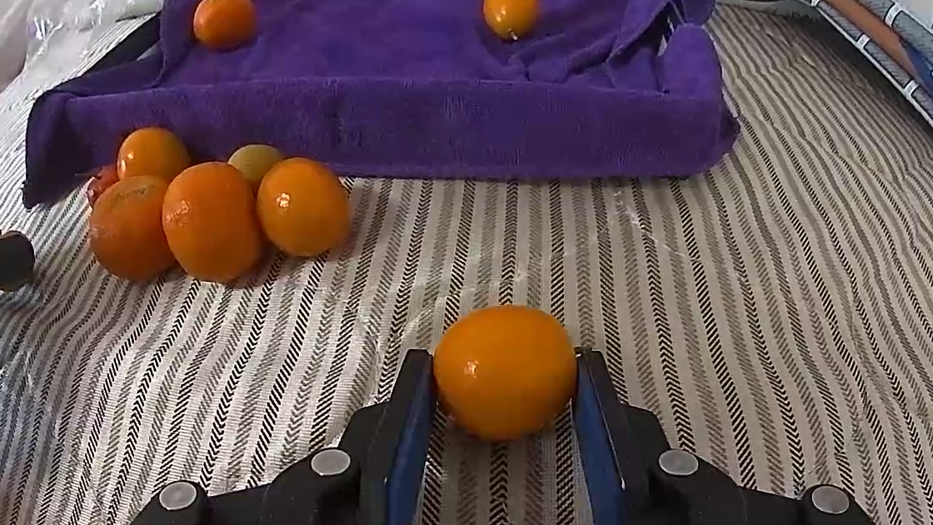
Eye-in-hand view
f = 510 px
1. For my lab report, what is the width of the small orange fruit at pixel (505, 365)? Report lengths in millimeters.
Looks like 31 mm.
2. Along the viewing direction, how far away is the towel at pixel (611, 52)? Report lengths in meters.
Roughly 0.244 m.
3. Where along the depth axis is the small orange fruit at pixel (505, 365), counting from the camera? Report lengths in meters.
Close to 0.104 m.
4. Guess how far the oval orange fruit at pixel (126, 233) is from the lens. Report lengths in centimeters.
Depth: 14.3 cm.
